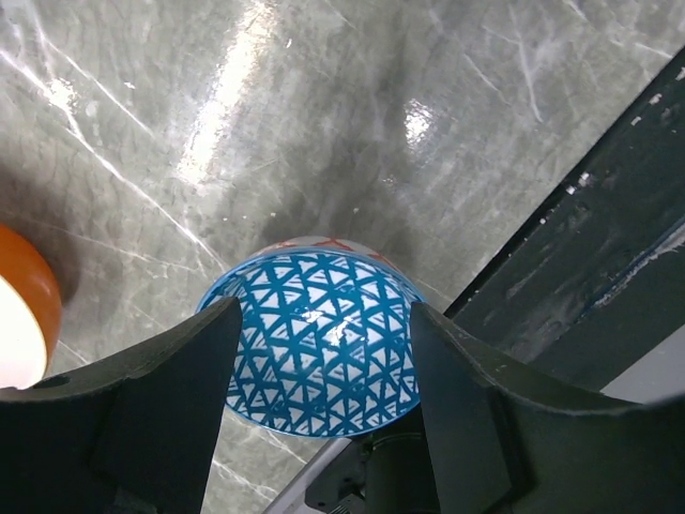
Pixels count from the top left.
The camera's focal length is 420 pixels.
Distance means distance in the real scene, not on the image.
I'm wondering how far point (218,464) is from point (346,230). ~23 cm.
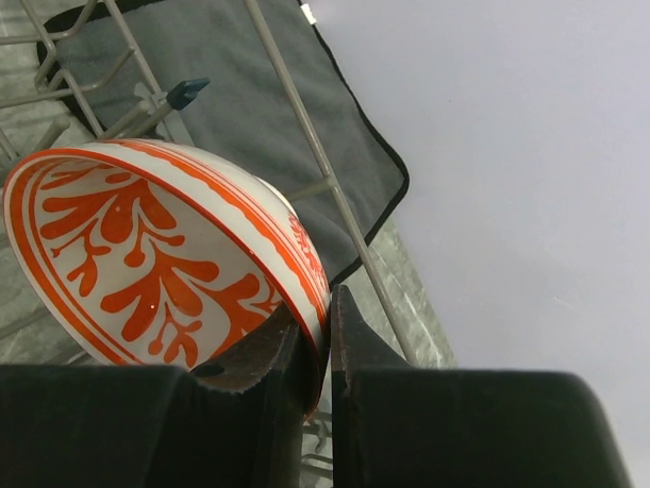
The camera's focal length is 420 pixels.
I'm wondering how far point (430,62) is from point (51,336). ~40 cm.
